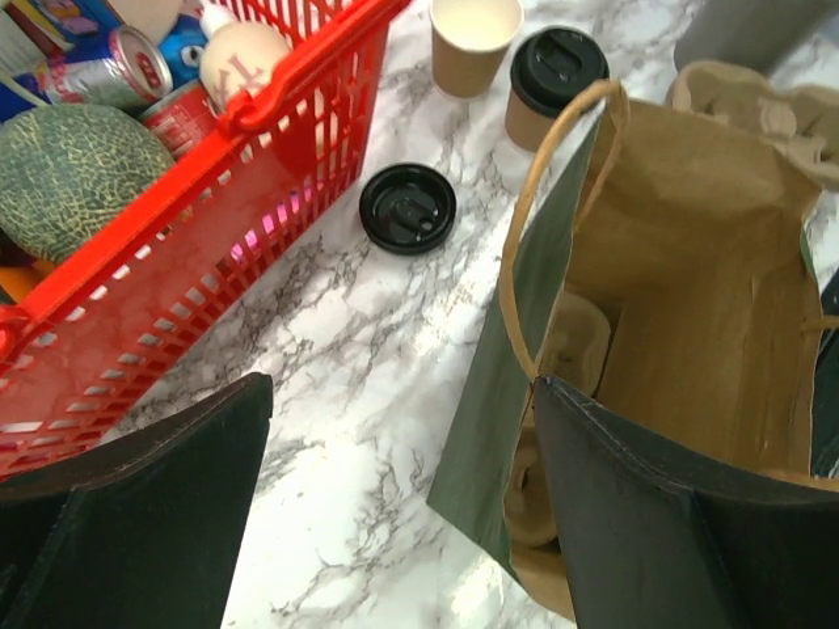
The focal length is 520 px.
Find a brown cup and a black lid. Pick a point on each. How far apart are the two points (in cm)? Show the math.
Brown cup: at (473, 32), depth ≈ 48.4 cm
Black lid: at (409, 202), depth ≈ 49.4 cm
Gap across the image ≈ 17.2 cm
Depth gap = 49.4 - 48.4 = 1.0 cm
Distance = sqrt(gap across the image^2 + depth gap^2) = sqrt(17.2^2 + 1.0^2) = 17.2 cm
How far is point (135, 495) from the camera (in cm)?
8.0
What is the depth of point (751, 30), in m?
0.500
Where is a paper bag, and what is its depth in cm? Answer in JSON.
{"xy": [688, 219], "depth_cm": 28.9}
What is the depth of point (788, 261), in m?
0.249
